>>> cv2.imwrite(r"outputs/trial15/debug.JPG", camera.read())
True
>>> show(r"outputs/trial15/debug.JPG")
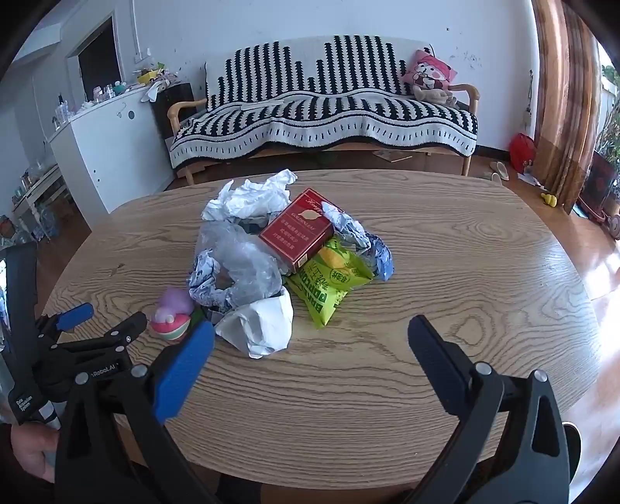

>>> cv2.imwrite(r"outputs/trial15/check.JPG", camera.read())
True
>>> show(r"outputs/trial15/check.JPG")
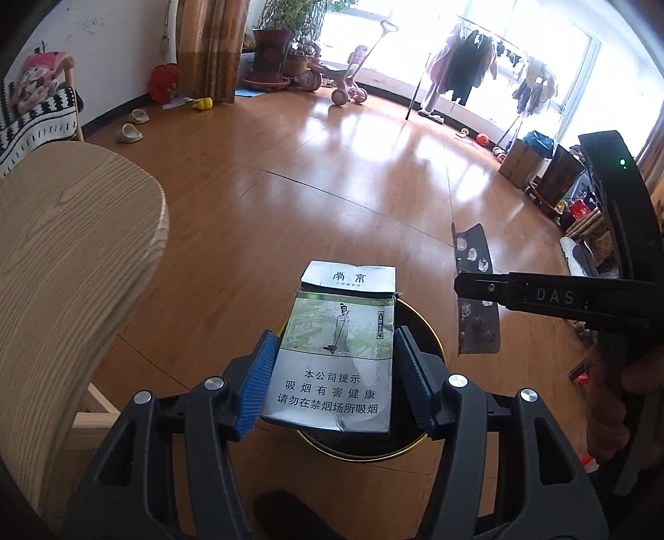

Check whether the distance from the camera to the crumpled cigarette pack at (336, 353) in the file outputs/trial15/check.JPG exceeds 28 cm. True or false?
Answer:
False
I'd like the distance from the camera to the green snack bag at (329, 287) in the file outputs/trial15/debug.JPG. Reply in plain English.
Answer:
The green snack bag at (329, 287) in the file outputs/trial15/debug.JPG lies at roughly 24.1 cm from the camera.
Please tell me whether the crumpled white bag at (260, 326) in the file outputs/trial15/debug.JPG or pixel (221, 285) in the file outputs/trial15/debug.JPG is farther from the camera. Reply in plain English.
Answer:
Comparing the crumpled white bag at (260, 326) in the file outputs/trial15/debug.JPG with pixel (221, 285) in the file outputs/trial15/debug.JPG, the object at greater depth is pixel (221, 285) in the file outputs/trial15/debug.JPG.
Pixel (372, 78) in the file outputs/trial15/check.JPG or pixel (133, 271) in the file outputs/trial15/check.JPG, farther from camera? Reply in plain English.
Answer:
Between pixel (133, 271) in the file outputs/trial15/check.JPG and pixel (372, 78) in the file outputs/trial15/check.JPG, the one that lies farther from the camera is pixel (372, 78) in the file outputs/trial15/check.JPG.
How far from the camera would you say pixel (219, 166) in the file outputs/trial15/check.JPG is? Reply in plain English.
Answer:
Looking through the camera, pixel (219, 166) in the file outputs/trial15/check.JPG is about 92.2 cm away.
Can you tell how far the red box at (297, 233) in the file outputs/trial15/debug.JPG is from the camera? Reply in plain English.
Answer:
The distance from the camera to the red box at (297, 233) in the file outputs/trial15/debug.JPG is 25.6 cm.
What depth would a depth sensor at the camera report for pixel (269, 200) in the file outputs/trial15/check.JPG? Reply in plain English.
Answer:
Pixel (269, 200) in the file outputs/trial15/check.JPG appears at a camera distance of 84.9 cm.
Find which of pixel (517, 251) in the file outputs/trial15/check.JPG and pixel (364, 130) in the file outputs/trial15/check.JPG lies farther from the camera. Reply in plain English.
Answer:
Comparing pixel (517, 251) in the file outputs/trial15/check.JPG with pixel (364, 130) in the file outputs/trial15/check.JPG, the object at greater depth is pixel (364, 130) in the file outputs/trial15/check.JPG.
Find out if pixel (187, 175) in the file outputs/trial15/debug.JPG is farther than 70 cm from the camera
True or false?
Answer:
True
